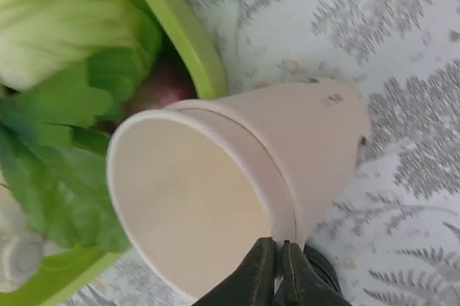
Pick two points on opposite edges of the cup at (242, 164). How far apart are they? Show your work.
True size ≈ 5.8 cm
Edges: (211, 101), (282, 242)
Size in pixels = √((282 - 211)² + (242 - 101)²) = 158 px
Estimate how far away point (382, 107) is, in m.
0.272
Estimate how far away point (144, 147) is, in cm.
17.0
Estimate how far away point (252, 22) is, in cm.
27.0
